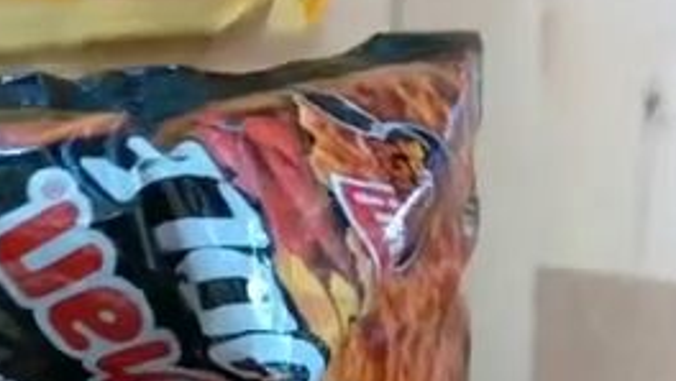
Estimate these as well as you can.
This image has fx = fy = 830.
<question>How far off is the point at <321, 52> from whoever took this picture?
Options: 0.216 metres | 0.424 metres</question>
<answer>0.216 metres</answer>
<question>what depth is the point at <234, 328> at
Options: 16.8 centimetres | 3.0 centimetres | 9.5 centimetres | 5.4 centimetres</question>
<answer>9.5 centimetres</answer>
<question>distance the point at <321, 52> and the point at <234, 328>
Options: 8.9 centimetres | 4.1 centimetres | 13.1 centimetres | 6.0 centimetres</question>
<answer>13.1 centimetres</answer>
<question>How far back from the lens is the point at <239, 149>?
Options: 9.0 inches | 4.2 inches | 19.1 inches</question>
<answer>4.2 inches</answer>
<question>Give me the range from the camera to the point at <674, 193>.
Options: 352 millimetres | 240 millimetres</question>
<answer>240 millimetres</answer>
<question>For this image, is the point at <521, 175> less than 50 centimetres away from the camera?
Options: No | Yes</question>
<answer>Yes</answer>
